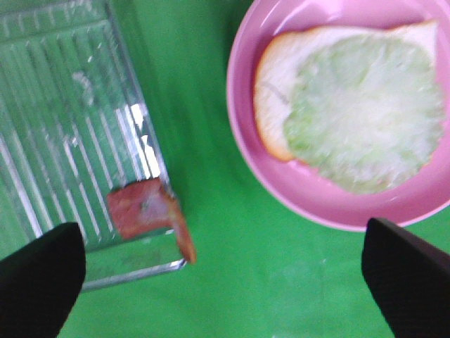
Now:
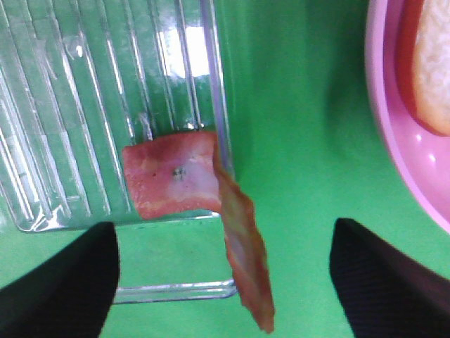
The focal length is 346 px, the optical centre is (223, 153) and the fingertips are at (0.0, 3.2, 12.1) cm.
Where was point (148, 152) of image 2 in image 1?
[123, 195]
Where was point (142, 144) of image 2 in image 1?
[118, 191]
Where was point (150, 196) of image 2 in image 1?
[127, 223]
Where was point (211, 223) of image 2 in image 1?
[169, 235]
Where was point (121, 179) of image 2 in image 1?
[107, 216]
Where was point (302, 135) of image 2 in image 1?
[216, 173]
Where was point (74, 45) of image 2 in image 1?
[72, 139]
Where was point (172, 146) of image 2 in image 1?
[137, 189]
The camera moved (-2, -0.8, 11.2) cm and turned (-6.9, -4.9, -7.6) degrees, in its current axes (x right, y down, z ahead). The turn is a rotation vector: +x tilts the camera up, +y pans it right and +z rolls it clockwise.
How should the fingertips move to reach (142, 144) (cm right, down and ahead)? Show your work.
Match in image 1: (118, 191)
Lens distortion: small
Corrected for the turn = (118, 191) rotated by (6.9, 4.9, 7.6) degrees = (149, 137)
Shift in x = 149 − 142 = 7 px, too small to triangulate
Depth by eye ≈ 16.5 cm
Right of the camera = (x − centre x) × depth ÷ focal length = (142 − 223) × 16.5 ÷ 346 = -3.9 cm
Down from the camera = (y − centre y) × depth ÷ focal length = (144 − 153) × 16.5 ÷ 346 = -0.4 cm
Offset = (right, down, depth) − fingertips = (-3.9, -0.4, 16.5) − (0.0, 3.2, 12.1) = (-3.9, -3.6, 4.4) cm
Between the fingers? no
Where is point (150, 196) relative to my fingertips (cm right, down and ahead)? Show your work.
Match in image 1: (127, 223)
Lens distortion: small
Corrected for the turn = (127, 223) rotated by (6.9, 4.9, 7.6) degrees = (154, 169)
Shift in y = 169 − 196 = -27 px
Pixels from centre = 169 − 153 = 16 px
Depth = (focal length × move down − pixels from centre × move ahead) ÷ shift = (346 × (-0.8) − 16 × 11.2) ÷ (-27) = (-276.8 − 179.2) ÷ (-27) = -456 ÷ (-27) = 16.9 cm
Right of the camera = (x − centre x) × depth ÷ focal length = (150 − 223) × 16.9 ÷ 346 = -3.6 cm
Down from the camera = (y − centre y) × depth ÷ focal length = (196 − 153) × 16.9 ÷ 346 = 2.1 cm
Offset = (right, down, depth) − fingertips = (-3.6, 2.1, 16.9) − (0.0, 3.2, 12.1) = (-3.6, -1.1, 4.8) cm
Between the fingers? no
